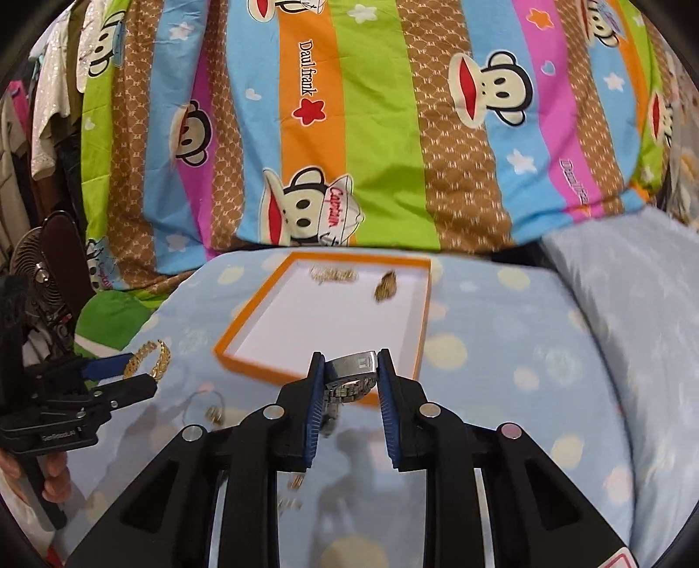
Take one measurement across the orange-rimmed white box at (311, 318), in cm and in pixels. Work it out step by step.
Real size ≈ 22.4 cm
Endpoints: (237, 315), (426, 323)
Size in pixels = √((426 − 237)² + (323 − 315)²) = 189 px
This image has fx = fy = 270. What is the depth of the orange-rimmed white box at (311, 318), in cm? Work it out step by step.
Distance = focal length × real size ÷ size in pixels = 270 × 22.4 ÷ 189 = 32.0 cm
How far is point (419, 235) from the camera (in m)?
0.474
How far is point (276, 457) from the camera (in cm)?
6.1
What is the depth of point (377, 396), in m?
0.213
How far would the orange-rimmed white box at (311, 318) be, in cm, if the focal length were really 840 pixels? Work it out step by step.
Distance = focal length × real size ÷ size in pixels = 840 × 22.4 ÷ 189 = 99.6 cm
